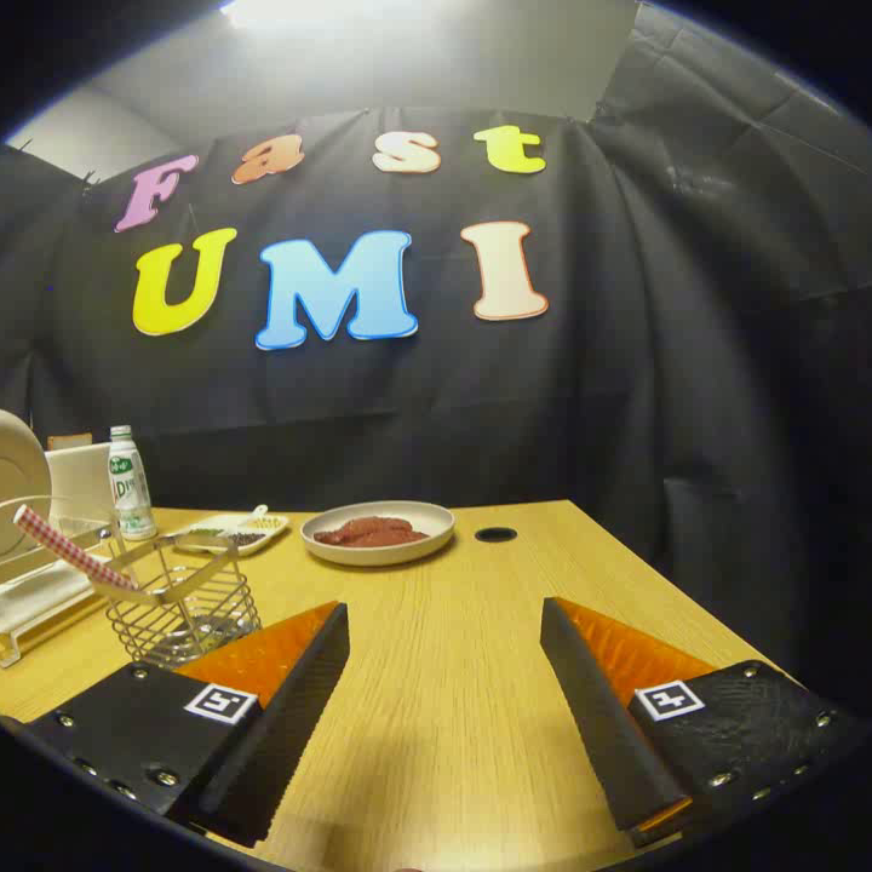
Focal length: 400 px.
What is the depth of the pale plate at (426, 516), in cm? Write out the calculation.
Actual size: about 18.0 cm
Edge pixels: (302, 540), (453, 526)
Size in pixels = sqrt((453 - 302)^2 + (540 - 526)^2) = 152 px
Distance = focal length * actual size / size in pixels = 400 * 18.0 / 152 = 47.4 cm
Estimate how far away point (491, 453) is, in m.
0.79
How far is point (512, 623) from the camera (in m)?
0.25
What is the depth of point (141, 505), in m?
0.45
